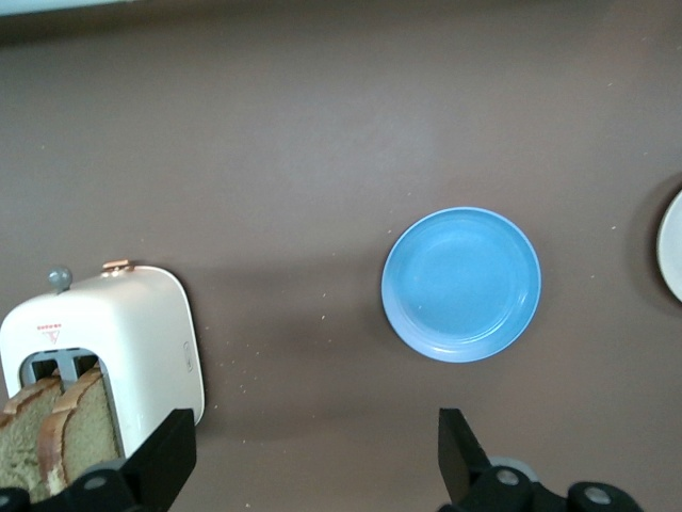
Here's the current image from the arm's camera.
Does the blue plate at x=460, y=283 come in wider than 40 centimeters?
No

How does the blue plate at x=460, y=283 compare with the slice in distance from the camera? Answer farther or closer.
Farther

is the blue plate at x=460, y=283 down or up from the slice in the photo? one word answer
Up

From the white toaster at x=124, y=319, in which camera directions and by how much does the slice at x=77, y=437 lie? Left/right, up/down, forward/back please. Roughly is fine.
1 centimeter to the left, 10 centimeters down and 5 centimeters back

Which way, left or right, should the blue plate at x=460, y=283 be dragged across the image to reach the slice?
Left

